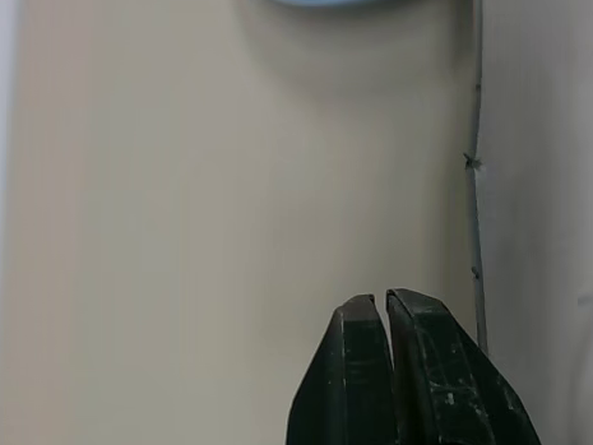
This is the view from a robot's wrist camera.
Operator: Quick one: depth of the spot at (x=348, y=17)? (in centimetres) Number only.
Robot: 18.2
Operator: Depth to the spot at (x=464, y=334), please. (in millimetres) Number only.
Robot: 74
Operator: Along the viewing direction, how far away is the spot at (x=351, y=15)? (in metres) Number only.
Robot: 0.182
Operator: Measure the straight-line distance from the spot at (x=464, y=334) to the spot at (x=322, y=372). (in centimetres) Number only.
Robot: 2.3
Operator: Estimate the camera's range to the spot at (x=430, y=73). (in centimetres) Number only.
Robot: 15.2
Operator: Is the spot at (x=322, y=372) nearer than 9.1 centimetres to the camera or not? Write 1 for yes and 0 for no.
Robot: 1
